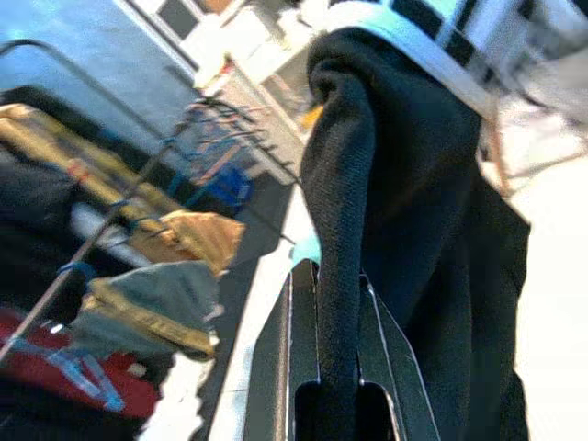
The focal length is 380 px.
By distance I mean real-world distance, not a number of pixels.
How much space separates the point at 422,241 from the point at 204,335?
0.771m

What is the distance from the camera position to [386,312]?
6.9 centimetres

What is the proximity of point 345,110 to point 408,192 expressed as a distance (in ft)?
0.101

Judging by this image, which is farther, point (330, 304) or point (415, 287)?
point (415, 287)

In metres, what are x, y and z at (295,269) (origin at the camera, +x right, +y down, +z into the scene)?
(0.000, 0.011, 0.082)

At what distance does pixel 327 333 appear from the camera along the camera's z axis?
0.204 ft

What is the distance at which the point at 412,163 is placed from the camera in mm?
91

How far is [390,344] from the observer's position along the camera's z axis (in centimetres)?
6.3

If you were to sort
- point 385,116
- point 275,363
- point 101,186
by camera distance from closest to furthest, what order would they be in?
point 275,363
point 385,116
point 101,186

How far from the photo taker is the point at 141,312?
29.64 inches

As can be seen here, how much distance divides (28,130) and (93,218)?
239 millimetres

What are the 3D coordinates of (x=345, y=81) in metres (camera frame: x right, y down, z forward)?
(0.011, -0.030, 0.081)

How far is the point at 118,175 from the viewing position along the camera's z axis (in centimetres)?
91.1

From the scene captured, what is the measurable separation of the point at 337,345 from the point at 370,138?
0.133 feet

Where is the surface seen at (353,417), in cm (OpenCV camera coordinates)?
(0.9, 3.1, 5.7)

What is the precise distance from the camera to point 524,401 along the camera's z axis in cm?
14.3

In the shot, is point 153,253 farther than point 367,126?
Yes

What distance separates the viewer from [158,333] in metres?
0.768

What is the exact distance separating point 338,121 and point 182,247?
81.8 cm

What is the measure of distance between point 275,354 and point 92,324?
0.829 meters

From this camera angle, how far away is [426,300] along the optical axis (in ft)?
0.359

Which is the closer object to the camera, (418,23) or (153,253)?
(418,23)

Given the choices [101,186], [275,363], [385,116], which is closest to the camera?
[275,363]
